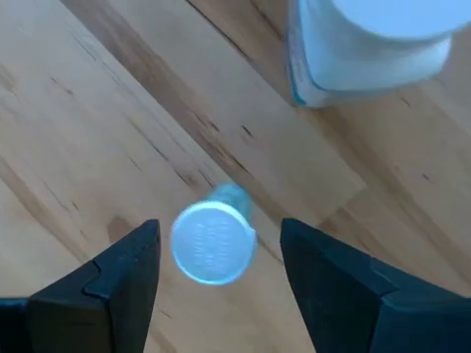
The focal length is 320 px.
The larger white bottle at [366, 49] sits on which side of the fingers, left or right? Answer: Right.
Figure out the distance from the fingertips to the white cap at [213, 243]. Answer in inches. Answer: 0.4 inches.
